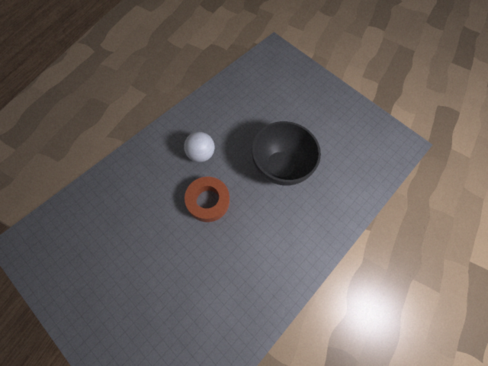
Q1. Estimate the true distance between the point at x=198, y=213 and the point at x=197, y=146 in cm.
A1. 9

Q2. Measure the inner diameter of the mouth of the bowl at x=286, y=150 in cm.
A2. 9

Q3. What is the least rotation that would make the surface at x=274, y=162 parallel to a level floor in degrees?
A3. 0

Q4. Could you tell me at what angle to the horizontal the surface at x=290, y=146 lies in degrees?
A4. 44

